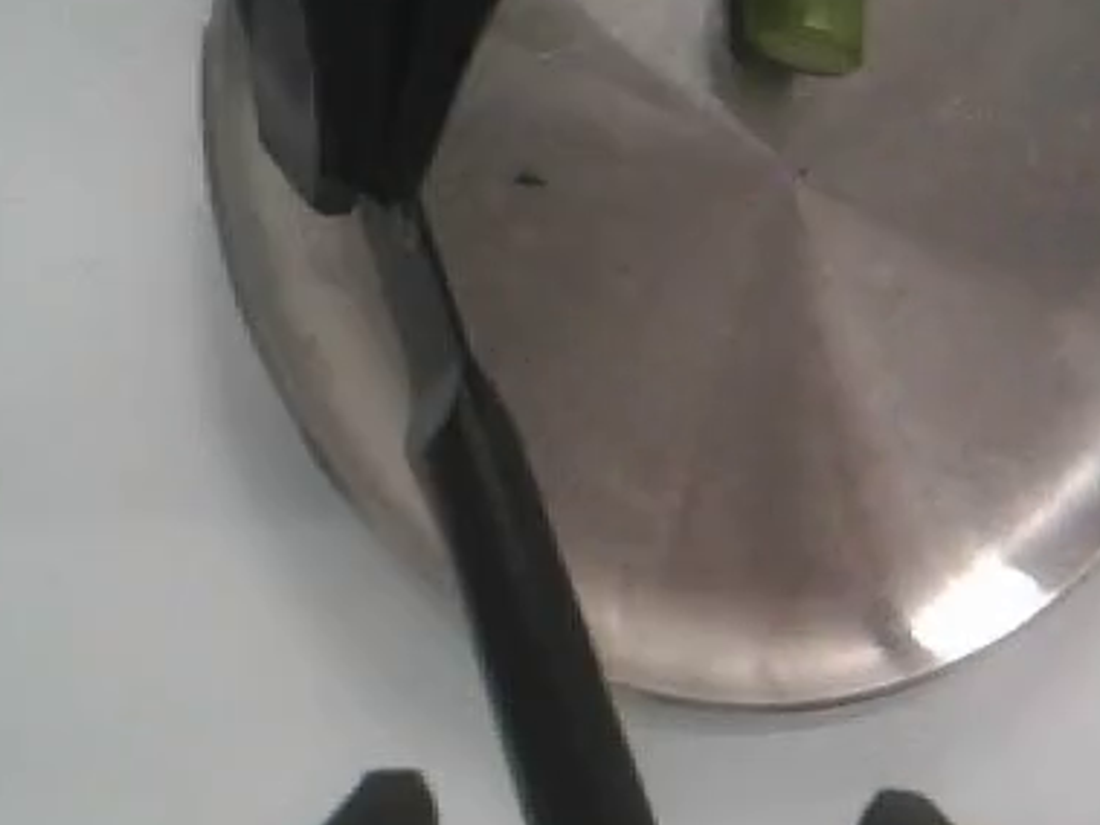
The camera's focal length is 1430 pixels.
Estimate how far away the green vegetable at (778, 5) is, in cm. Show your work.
Actual size ≈ 3.1 cm
Edge pixels: (727, 5), (863, 5)
Size in the image = 863 - 727 = 136 px
Depth = focal length · actual size / size in the image = 1430 · 3.1 / 136 = 32.6 cm
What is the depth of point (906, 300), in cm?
34.0
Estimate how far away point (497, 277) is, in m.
0.312
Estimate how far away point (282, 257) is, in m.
0.306
